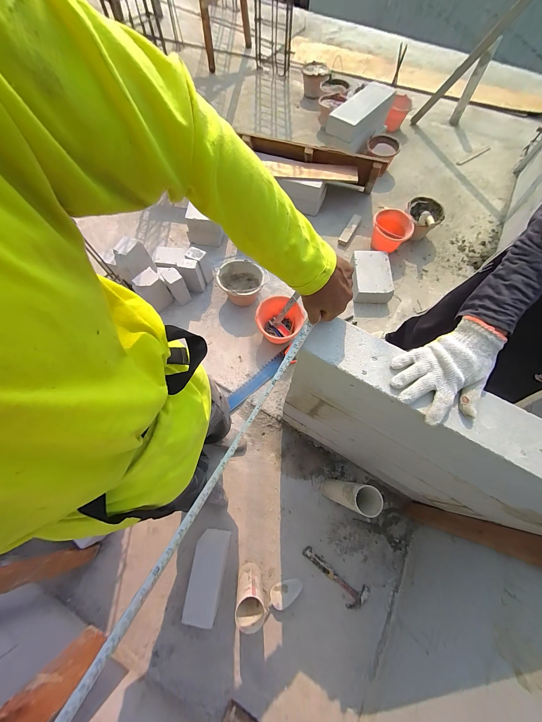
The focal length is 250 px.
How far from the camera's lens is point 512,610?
0.638 metres

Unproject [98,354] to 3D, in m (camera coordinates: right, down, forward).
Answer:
(-0.141, -0.005, 0.207)

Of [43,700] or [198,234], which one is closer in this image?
[43,700]

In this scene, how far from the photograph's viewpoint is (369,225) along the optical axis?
1.676 meters

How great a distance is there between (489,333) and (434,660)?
1011 mm

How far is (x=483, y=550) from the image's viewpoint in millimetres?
787

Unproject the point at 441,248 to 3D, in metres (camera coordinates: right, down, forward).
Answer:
(1.136, -0.746, 1.685)

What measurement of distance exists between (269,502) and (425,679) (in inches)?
26.50

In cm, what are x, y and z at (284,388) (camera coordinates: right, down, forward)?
(6.8, 14.1, 130.6)

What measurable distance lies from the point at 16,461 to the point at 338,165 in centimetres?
208.8

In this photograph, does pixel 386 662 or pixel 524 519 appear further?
pixel 386 662

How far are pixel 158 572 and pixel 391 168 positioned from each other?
9.102ft

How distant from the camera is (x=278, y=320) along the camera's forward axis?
1387 mm

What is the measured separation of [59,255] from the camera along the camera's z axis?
0.572 feet

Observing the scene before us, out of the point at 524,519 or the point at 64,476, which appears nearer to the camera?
the point at 64,476

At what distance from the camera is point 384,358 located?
457 mm

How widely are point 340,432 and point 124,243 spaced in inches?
55.25

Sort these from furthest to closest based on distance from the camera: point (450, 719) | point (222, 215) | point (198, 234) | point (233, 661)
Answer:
point (198, 234)
point (233, 661)
point (450, 719)
point (222, 215)

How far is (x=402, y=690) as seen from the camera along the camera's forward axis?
81.1 centimetres

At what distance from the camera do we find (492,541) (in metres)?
0.705

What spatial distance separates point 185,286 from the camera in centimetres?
134.9

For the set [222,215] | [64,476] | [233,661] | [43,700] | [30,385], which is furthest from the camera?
[233,661]

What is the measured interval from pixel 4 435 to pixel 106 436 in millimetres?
70
